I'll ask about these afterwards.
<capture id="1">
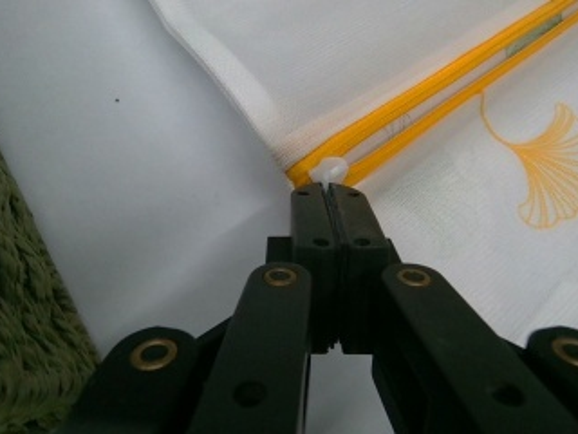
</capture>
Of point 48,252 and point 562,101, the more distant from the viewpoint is point 562,101.
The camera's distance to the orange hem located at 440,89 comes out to 14.4 cm.
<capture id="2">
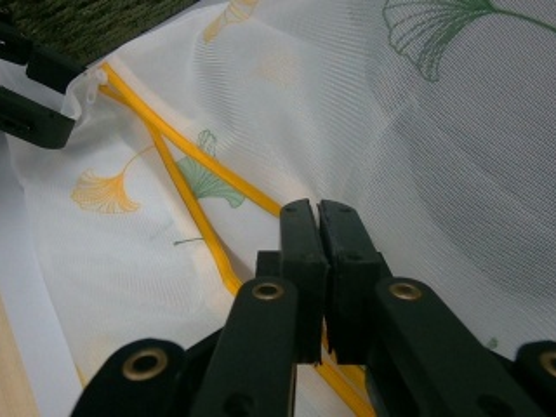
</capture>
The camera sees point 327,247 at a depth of 8.9 cm.
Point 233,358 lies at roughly 5.5 cm from the camera.
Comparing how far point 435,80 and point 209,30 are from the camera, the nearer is point 435,80.
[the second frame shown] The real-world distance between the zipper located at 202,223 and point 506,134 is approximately 16.2 cm.
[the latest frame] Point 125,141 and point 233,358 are 22.2 cm apart.
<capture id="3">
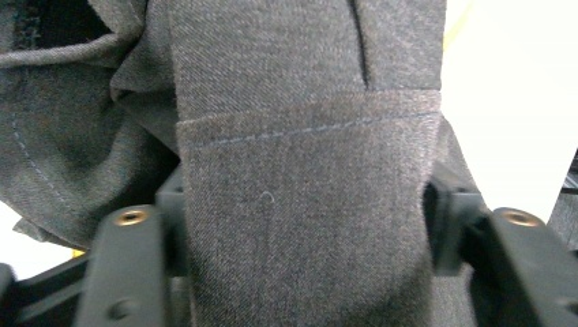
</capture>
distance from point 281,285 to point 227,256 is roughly 1.4 cm
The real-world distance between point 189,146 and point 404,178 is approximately 5.0 cm.
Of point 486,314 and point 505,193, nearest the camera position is point 486,314.
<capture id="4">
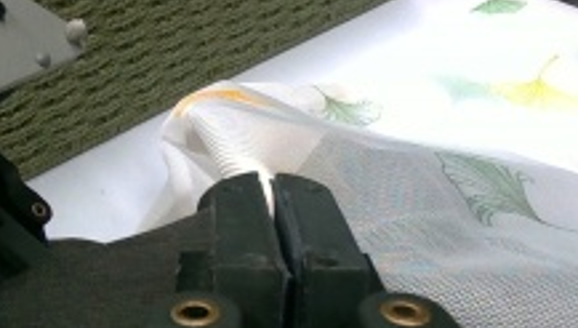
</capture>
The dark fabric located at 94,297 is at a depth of 16.2 cm.
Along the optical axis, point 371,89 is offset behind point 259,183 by 26.4 cm.
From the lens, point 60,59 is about 13.7 cm away.
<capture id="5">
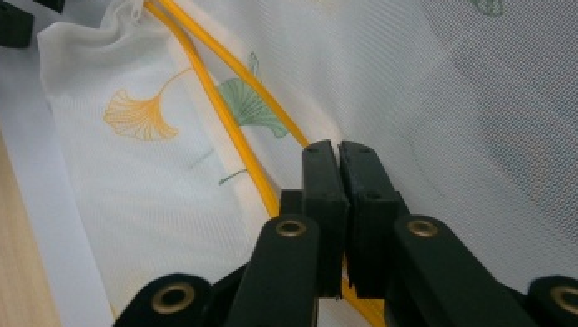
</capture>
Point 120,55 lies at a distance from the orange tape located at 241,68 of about 8.3 cm.
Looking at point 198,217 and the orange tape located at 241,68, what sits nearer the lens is point 198,217.
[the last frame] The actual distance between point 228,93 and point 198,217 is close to 7.1 cm.
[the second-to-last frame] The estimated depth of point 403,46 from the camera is 41.4 cm.
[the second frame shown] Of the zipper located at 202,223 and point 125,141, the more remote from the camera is point 125,141.
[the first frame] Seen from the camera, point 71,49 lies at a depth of 14.2 cm.
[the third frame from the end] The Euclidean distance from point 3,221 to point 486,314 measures 18.6 cm.
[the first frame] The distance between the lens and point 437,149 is 13.6 cm.
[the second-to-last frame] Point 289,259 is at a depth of 8.6 cm.
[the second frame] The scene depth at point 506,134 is 19.0 cm.
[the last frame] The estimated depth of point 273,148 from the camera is 17.8 cm.
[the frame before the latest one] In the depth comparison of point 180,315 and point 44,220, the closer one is point 180,315.
